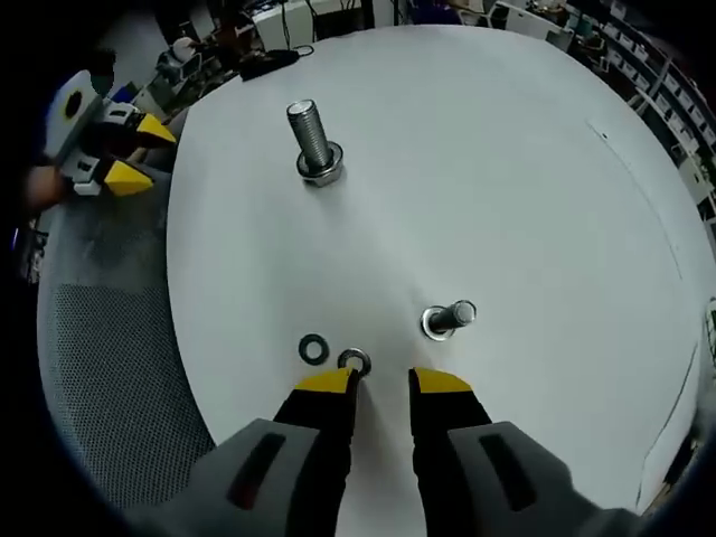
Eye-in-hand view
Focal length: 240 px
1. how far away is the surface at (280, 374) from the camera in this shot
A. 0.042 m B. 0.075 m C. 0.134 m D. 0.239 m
C.
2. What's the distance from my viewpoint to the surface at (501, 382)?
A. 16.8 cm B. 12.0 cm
B.
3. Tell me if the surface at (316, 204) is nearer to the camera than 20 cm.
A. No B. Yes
B.
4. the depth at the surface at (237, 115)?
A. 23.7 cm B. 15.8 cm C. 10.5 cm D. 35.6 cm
A.
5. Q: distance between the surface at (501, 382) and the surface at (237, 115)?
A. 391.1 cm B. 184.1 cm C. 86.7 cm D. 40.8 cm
D.
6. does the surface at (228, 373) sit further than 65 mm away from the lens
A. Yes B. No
A.
